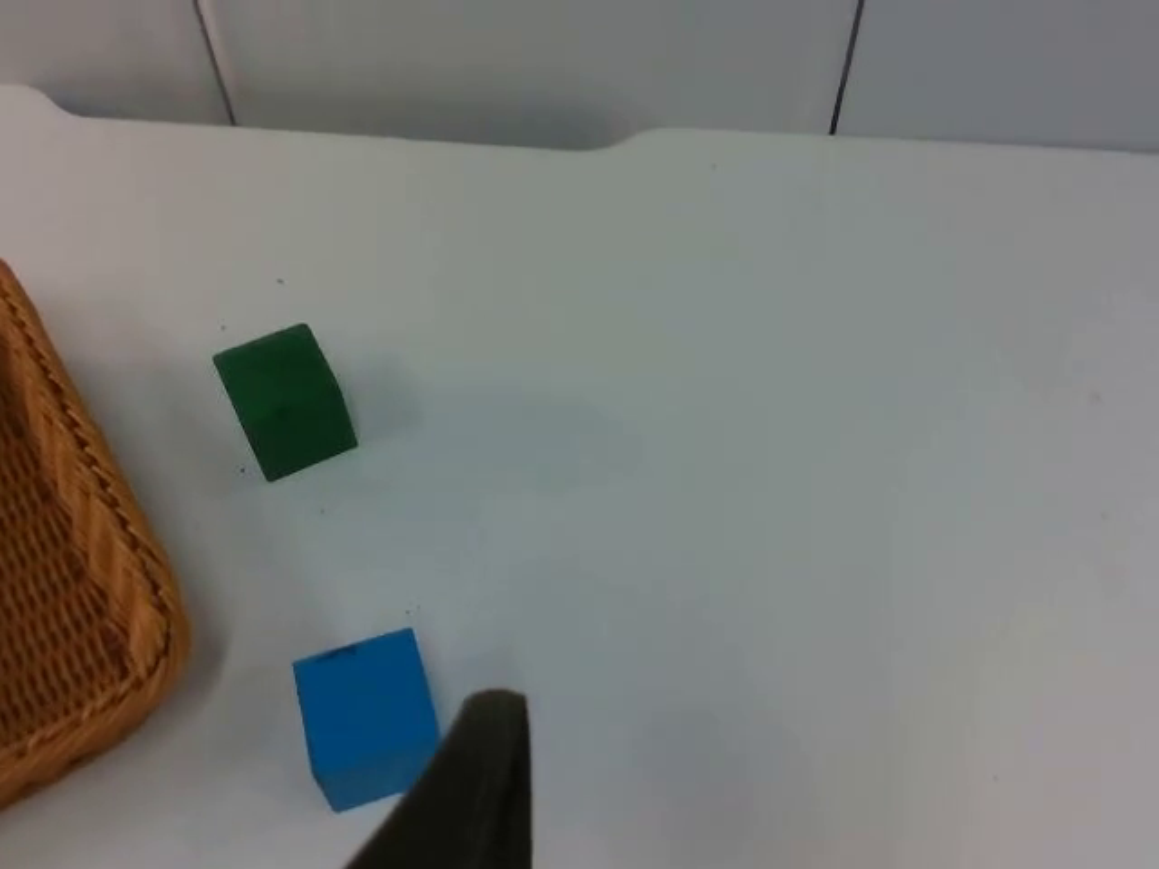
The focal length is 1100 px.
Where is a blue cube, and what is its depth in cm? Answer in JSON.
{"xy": [364, 696], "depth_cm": 43.9}
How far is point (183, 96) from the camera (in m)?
0.737
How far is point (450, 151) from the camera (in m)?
0.700
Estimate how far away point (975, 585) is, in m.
0.521
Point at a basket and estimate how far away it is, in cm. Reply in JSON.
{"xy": [95, 632], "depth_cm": 49.6}
